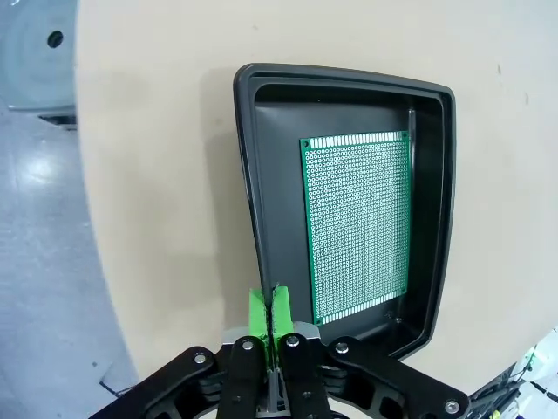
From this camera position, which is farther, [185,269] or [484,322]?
[484,322]

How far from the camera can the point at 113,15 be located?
0.127 metres

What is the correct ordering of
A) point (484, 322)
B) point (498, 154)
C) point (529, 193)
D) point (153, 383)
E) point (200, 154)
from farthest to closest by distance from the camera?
1. point (484, 322)
2. point (529, 193)
3. point (498, 154)
4. point (200, 154)
5. point (153, 383)

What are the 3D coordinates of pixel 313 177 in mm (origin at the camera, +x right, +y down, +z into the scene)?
(19, -19, 165)

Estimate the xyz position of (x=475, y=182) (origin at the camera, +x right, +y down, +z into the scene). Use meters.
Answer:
(0.168, -0.027, 0.230)

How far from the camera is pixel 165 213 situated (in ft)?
0.538

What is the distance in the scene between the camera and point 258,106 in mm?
147

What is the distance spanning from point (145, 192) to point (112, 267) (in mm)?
49

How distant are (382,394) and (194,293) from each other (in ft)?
0.420

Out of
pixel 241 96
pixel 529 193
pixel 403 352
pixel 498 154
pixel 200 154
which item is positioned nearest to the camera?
pixel 241 96

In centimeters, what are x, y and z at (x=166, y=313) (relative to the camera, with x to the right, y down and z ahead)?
(-6.8, 6.1, 17.8)

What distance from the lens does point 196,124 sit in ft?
0.516

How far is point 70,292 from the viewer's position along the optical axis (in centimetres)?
101.6

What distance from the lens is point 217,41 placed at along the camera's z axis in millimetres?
149

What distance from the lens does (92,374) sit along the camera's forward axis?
1.107 meters

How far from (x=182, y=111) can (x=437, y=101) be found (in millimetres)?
145

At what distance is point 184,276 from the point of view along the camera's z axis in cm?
17.6

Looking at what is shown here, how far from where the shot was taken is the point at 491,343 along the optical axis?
0.318 meters

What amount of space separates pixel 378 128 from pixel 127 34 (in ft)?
0.490

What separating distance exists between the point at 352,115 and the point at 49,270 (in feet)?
4.100

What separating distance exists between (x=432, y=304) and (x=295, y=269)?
0.105 m

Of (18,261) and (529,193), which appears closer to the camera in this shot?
(529,193)

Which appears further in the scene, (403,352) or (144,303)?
(403,352)
